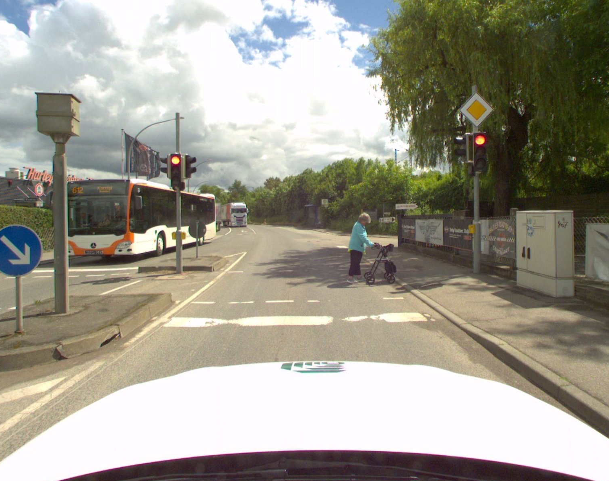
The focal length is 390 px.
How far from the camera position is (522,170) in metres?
19.8

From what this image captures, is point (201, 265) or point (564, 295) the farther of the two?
point (201, 265)

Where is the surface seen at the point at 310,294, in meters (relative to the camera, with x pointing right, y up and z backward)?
(0.11, -1.02, -7.76)

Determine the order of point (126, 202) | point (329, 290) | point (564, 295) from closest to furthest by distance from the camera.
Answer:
point (564, 295) < point (329, 290) < point (126, 202)

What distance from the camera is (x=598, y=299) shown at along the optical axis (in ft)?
18.8

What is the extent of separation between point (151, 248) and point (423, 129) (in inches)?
477

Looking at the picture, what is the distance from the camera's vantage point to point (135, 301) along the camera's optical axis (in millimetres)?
6412

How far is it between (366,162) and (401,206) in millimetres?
9939

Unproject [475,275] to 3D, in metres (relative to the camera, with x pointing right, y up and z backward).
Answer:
(3.78, -0.74, -8.65)

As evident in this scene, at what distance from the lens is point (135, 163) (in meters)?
29.3

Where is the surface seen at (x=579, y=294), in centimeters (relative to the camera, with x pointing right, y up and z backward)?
(428, -83, -612)

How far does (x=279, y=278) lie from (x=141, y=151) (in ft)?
89.5

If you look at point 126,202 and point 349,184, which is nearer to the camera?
point 126,202

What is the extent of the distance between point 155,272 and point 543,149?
1679 centimetres

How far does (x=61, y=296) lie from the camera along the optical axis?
6980mm

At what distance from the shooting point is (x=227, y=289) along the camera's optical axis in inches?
328

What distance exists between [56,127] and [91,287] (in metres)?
4.58

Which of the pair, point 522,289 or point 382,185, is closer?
point 522,289

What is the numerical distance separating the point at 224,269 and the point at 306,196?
166ft

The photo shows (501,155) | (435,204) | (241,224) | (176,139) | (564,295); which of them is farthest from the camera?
(241,224)

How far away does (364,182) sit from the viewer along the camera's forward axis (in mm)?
35839

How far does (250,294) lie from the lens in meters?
7.67

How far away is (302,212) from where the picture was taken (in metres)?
61.1
